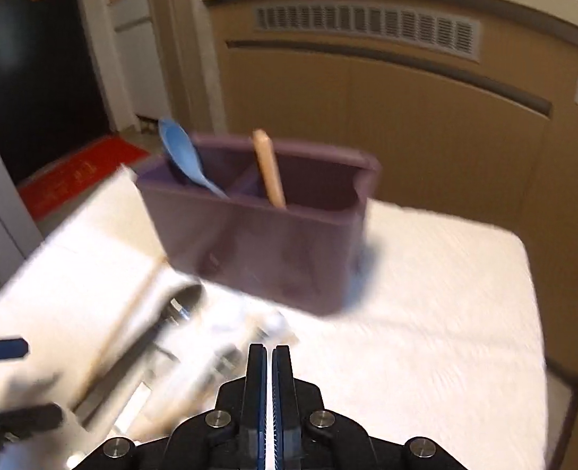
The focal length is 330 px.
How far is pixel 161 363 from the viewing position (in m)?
0.23

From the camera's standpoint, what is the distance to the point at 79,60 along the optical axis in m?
1.66

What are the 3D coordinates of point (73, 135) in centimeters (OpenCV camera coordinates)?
(-150.7, -75.6, 189.0)

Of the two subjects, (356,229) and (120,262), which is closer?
(356,229)

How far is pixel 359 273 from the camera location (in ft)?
0.97

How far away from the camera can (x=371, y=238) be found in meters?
0.33

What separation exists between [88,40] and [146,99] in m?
0.68

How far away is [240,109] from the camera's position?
102.1 centimetres

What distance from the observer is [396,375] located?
21.9 centimetres

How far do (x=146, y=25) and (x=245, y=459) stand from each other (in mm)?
1893

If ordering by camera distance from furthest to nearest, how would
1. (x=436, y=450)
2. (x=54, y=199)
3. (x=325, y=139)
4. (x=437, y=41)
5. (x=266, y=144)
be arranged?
(x=54, y=199)
(x=325, y=139)
(x=437, y=41)
(x=266, y=144)
(x=436, y=450)

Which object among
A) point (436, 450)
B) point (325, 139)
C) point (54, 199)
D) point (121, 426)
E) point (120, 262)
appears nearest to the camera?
point (436, 450)

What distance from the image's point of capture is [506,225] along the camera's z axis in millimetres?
587

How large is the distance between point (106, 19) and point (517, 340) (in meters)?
2.46

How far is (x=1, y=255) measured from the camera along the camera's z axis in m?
0.69

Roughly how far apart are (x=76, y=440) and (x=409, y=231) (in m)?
0.37

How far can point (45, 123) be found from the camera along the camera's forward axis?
1.70 meters

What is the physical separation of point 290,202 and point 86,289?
23.2cm

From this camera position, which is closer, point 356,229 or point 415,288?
point 356,229

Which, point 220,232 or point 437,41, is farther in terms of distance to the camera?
point 437,41

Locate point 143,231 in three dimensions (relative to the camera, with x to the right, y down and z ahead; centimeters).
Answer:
(-17.3, -0.7, 36.5)

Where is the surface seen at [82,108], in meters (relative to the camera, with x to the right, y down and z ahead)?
(-1.423, -0.936, 1.853)

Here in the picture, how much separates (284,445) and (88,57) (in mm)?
2479
